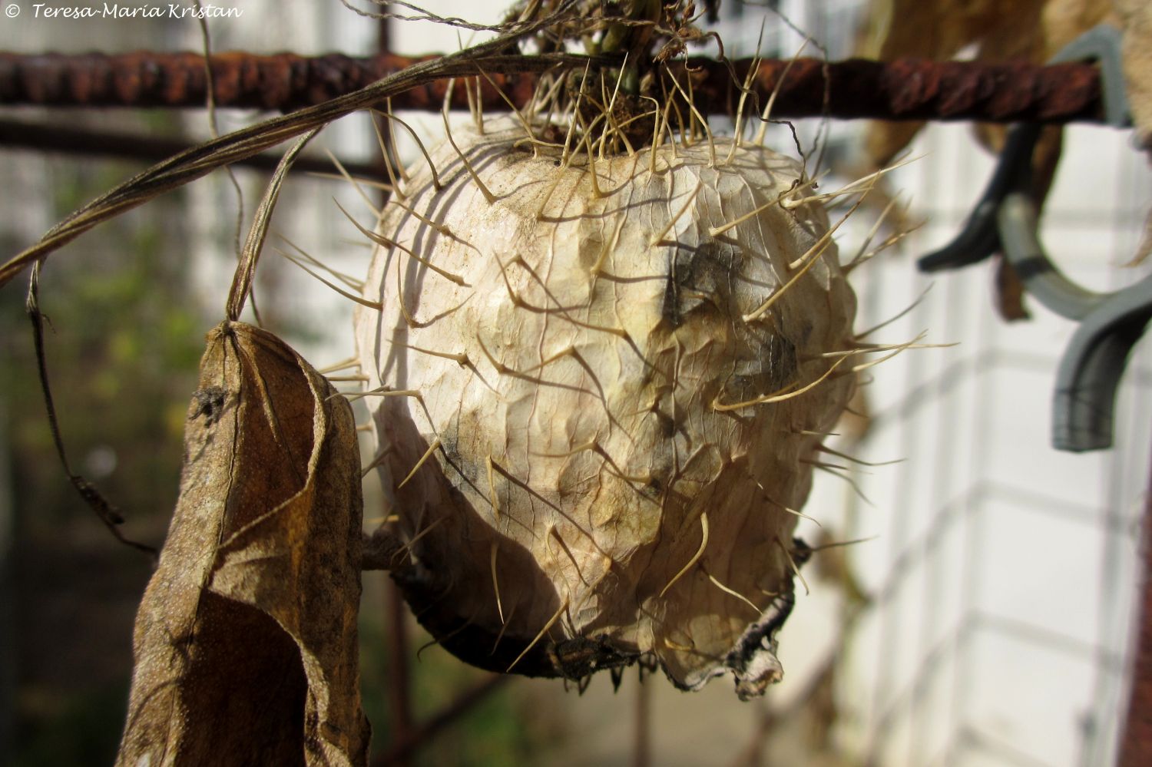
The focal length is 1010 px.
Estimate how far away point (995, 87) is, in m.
0.102
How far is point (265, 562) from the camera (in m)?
0.073
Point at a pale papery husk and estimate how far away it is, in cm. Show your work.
Pixel: (605, 401)
Edges: (587, 157), (614, 663)
Apparent span = sqrt((614 - 587)^2 + (663 - 157)^2) = 507 px
Physical span: about 4.3 cm
Distance = focal length * physical span / apparent span = 1010 * 4.3 / 507 = 8.6 cm
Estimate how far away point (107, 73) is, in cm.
10.9
